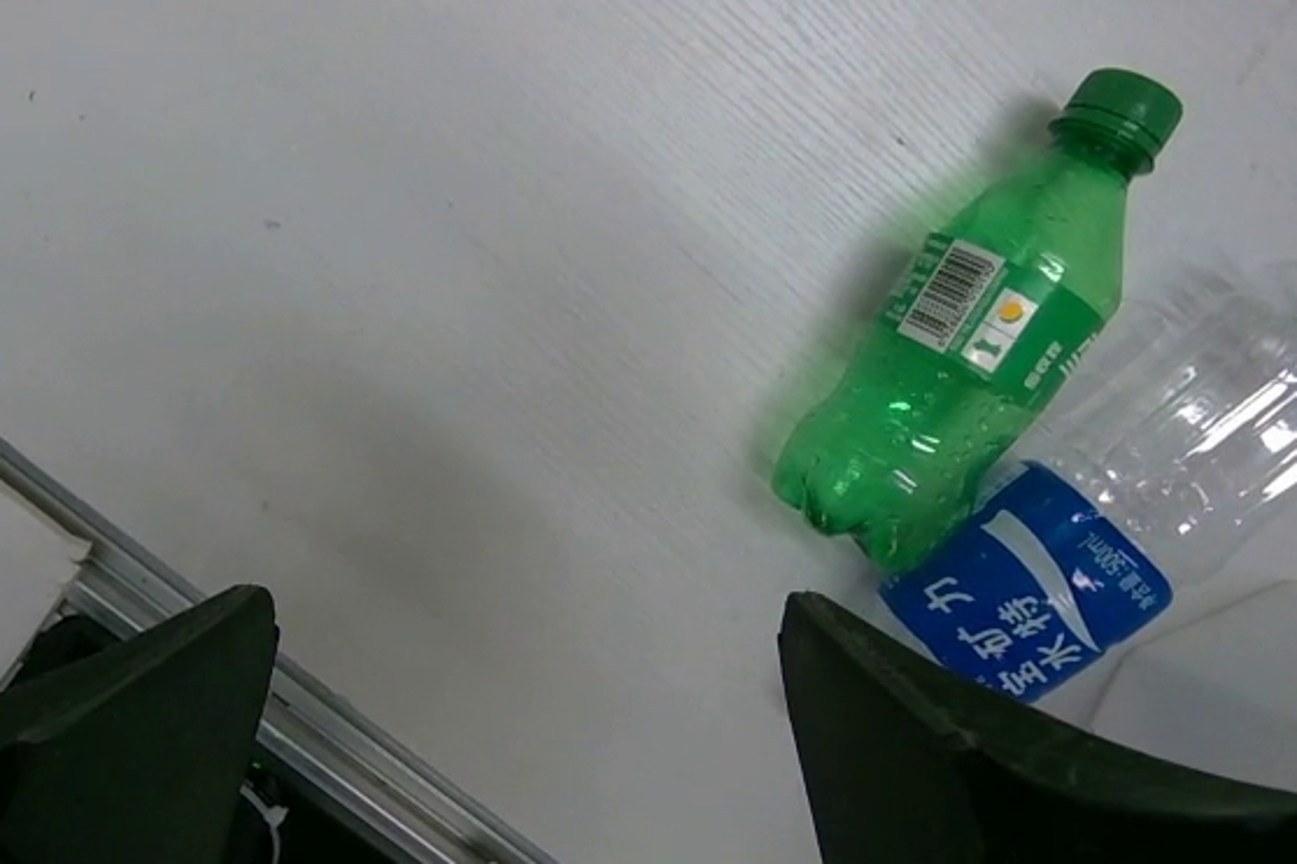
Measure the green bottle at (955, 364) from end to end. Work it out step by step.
Physical size ≈ 15.6 cm
Opposite edges: (835, 532), (1157, 84)
Size in the image = √((1157 - 835)² + (532 - 84)²) = 552 px
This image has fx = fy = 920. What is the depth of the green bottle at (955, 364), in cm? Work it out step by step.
Distance = focal length · physical size / size in the image = 920 · 15.6 / 552 = 26.0 cm
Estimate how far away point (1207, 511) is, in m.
0.32
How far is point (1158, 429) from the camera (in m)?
0.32
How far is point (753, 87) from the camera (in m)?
0.30
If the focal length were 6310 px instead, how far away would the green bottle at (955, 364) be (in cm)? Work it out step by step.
Distance = focal length · physical size / size in the image = 6310 · 15.6 / 552 = 178.3 cm
